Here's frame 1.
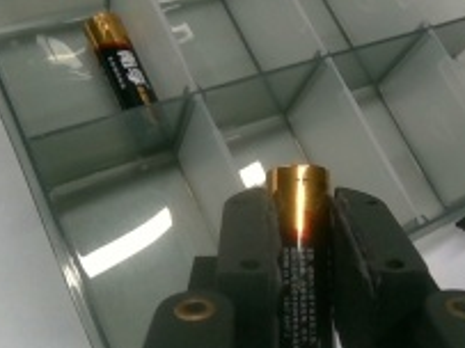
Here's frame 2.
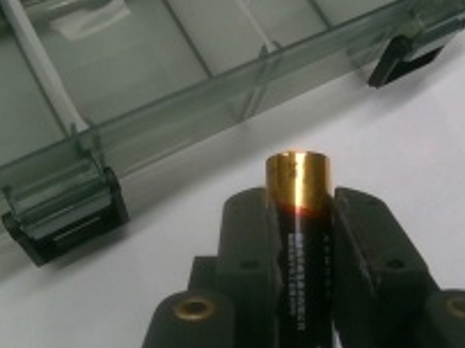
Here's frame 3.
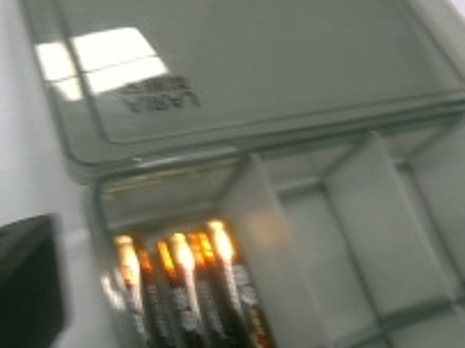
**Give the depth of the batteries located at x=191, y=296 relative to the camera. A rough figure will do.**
approximately 0.16 m

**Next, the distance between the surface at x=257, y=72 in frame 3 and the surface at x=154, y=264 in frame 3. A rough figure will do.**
approximately 0.10 m

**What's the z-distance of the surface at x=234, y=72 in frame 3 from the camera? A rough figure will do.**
approximately 0.21 m

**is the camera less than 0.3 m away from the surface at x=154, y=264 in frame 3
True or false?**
true

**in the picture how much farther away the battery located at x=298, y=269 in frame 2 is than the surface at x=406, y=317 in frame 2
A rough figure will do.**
approximately 0.02 m

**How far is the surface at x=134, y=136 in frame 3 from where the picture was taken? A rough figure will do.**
approximately 0.17 m

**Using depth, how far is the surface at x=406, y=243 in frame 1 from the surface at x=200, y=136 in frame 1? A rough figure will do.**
approximately 0.08 m

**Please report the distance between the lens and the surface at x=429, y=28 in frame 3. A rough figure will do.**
approximately 0.27 m

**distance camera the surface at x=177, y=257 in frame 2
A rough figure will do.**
approximately 0.14 m

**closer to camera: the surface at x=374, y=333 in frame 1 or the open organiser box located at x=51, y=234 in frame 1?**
the surface at x=374, y=333 in frame 1

